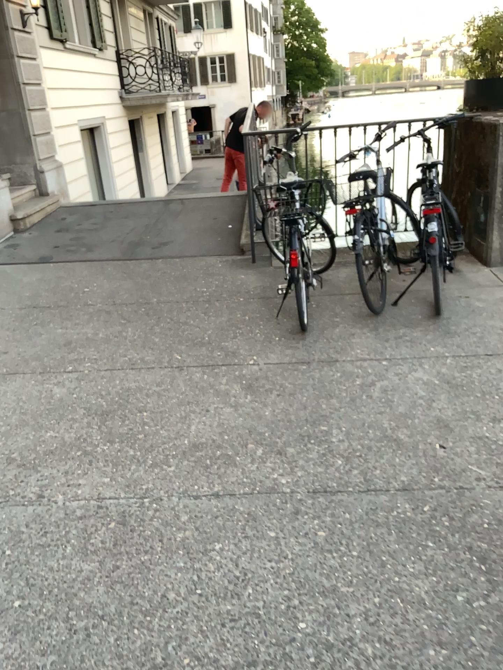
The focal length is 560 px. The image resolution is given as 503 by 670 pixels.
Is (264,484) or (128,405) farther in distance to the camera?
(128,405)

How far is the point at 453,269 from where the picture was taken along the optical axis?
450 cm

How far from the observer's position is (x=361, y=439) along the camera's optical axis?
8.02 feet

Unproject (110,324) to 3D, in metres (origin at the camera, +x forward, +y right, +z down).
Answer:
(3.86, -0.98, -0.06)

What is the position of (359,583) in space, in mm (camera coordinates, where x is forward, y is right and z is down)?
(1741, 329, 776)

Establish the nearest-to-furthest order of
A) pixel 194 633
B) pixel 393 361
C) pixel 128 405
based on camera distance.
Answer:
1. pixel 194 633
2. pixel 128 405
3. pixel 393 361

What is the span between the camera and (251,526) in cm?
200

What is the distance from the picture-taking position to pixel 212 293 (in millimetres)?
4371

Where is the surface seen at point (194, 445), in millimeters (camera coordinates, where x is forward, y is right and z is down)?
(2480, -258, 493)

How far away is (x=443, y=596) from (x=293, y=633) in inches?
18.3

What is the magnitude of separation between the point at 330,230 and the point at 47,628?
2.82 metres

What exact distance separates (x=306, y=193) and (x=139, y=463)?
2.00 m

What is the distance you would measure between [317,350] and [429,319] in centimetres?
88

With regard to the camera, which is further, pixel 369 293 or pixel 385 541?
pixel 369 293

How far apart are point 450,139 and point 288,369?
2859 millimetres

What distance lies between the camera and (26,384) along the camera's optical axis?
3.12 m

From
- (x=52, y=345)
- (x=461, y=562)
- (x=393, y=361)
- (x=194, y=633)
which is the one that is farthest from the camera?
(x=52, y=345)

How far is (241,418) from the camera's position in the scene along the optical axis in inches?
104

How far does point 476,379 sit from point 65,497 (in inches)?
80.2

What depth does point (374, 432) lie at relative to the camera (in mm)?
2494

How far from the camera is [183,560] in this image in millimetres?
1869

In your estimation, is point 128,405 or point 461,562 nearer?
point 461,562

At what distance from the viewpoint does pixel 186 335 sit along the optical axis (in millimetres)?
3607
